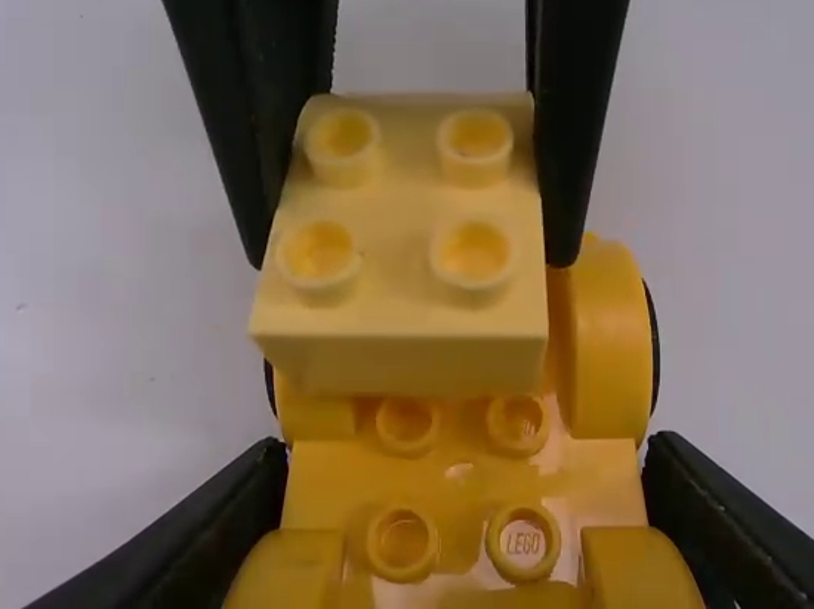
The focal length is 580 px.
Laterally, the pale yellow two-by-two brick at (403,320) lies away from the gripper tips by 0.007 m to the left.
